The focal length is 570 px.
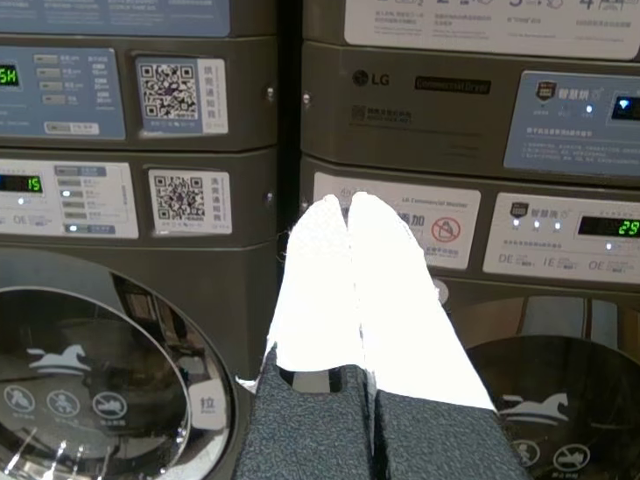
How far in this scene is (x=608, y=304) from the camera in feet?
2.310

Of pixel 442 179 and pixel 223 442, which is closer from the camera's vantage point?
pixel 442 179

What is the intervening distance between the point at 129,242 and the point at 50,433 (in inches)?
16.72

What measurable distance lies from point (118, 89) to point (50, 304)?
35.1 cm

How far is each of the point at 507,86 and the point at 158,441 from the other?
0.749m

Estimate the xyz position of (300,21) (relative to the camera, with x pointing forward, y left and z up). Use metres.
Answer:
(0.642, 0.023, 0.246)

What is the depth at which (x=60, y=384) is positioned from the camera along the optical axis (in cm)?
87.7

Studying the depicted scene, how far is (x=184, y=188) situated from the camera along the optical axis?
0.696 meters

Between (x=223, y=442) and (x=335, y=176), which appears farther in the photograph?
(x=223, y=442)

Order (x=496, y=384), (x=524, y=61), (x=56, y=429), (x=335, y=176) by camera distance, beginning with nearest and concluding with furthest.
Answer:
(x=524, y=61) → (x=335, y=176) → (x=496, y=384) → (x=56, y=429)

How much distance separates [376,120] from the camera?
0.619m

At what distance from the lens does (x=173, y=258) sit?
0.747m

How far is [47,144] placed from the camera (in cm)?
66.2

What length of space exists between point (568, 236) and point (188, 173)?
1.464ft

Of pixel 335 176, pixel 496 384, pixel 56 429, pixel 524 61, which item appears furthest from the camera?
pixel 56 429

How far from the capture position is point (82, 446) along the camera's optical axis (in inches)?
37.07

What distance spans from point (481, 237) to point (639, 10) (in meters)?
0.272

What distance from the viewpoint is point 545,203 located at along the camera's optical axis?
0.637 metres

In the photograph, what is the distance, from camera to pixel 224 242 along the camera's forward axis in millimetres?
736

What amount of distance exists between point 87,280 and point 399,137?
462mm

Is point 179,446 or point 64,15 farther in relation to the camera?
point 179,446

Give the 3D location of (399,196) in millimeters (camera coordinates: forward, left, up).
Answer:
(657, -89, 50)

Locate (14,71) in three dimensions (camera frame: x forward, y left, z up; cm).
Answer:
(62.0, 34.0, 18.7)
